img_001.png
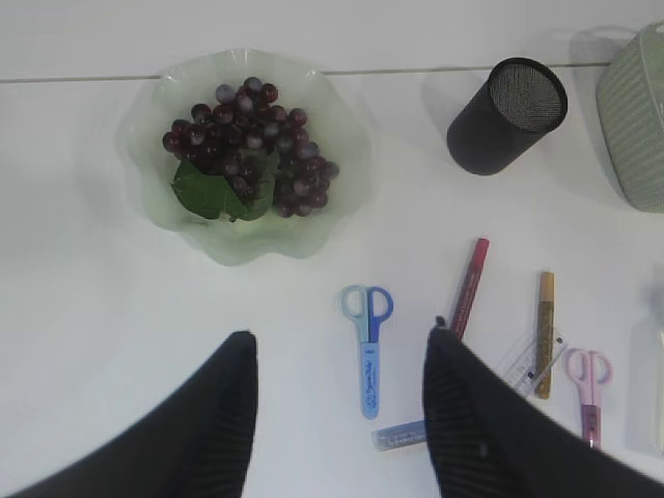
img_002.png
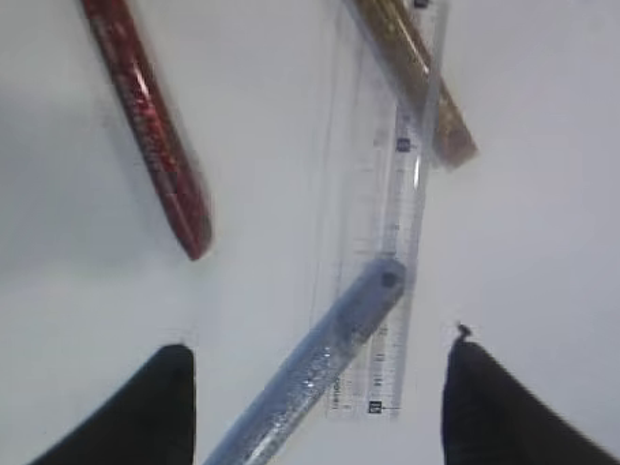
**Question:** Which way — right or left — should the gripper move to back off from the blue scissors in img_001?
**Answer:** left

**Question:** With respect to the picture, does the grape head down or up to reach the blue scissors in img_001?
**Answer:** down

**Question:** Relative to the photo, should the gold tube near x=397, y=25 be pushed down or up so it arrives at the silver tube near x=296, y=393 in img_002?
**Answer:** down

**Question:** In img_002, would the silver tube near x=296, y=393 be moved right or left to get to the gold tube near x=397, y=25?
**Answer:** right

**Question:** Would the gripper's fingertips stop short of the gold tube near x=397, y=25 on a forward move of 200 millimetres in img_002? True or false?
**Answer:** false

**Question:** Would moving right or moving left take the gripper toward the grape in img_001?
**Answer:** left

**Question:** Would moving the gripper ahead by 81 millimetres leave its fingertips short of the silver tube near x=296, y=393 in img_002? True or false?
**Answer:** true

